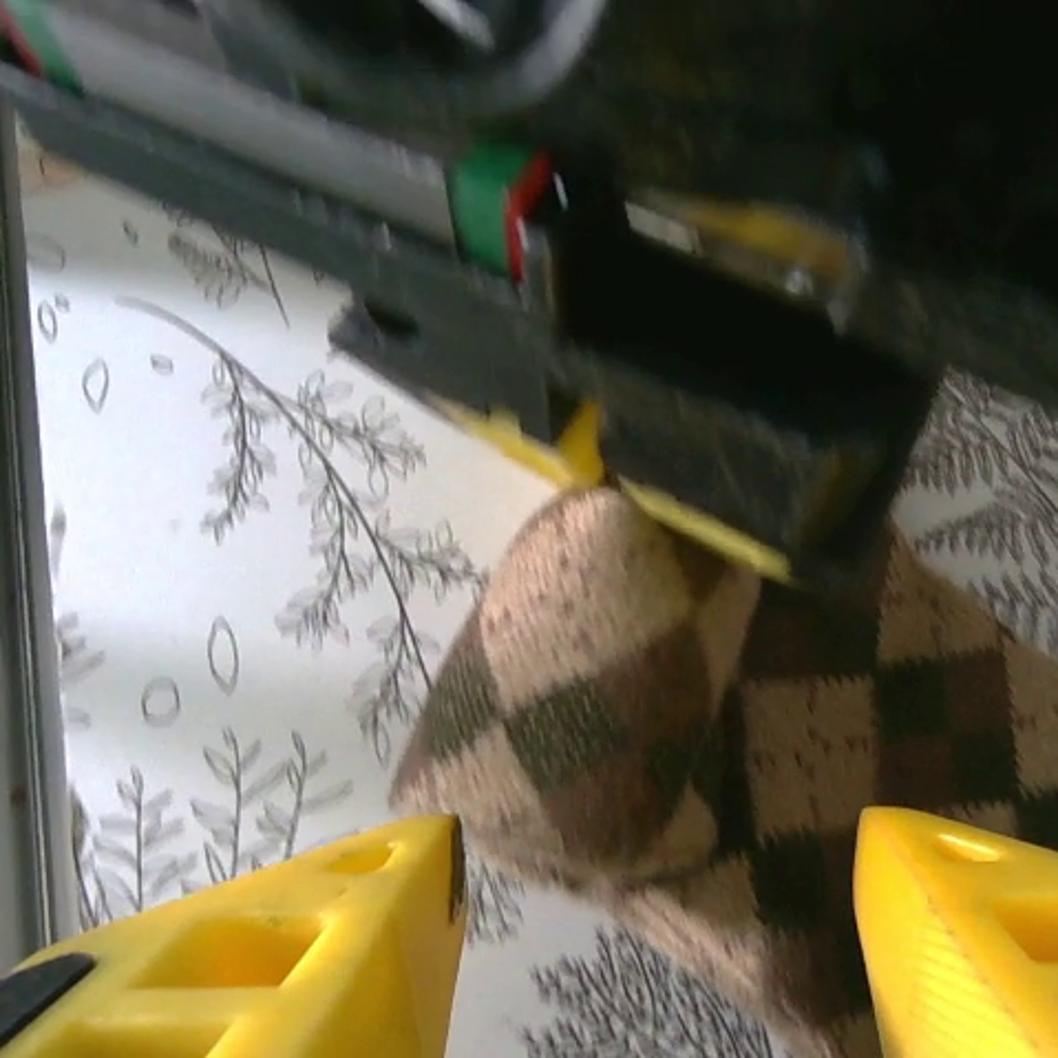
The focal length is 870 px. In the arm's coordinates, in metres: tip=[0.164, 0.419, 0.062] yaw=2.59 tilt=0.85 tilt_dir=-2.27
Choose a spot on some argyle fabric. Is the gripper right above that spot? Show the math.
Argyle fabric: at (657, 732)
Spot straight below the gripper: (645, 860)
Offset right in the picture ≈ 0.001 m
Offset up in the picture ≈ 0.015 m
Picture right, in the arm's axes = (cos(yaw), sin(yaw)) = (cos(2.59), sin(2.59)) = (-0.852, 0.524)
Picture up, in the arm's axes = (-sin(yaw), cos(yaw)) = (-0.524, -0.852)
Move = offset right * picture right + offset up * picture up = 0.001 * (-0.852, 0.524) + 0.015 * (-0.524, -0.852) = (-0.009, -0.012) m
New position = tip + move = (0.164, 0.419) + (-0.009, -0.012) = (0.155, 0.407) m
Distance to move = sqrt((-0.009)^2 + (-0.012)^2) = 0.015 m
Lined up (within 0.02 m)? 0.015 < 0.02, so yes
